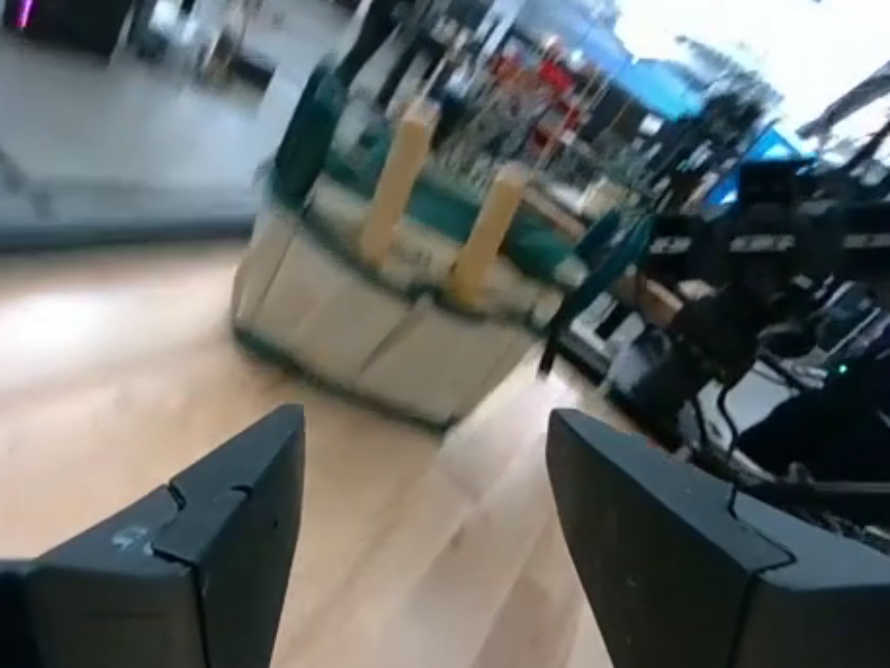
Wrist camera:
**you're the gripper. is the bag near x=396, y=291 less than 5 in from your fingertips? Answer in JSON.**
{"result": false}

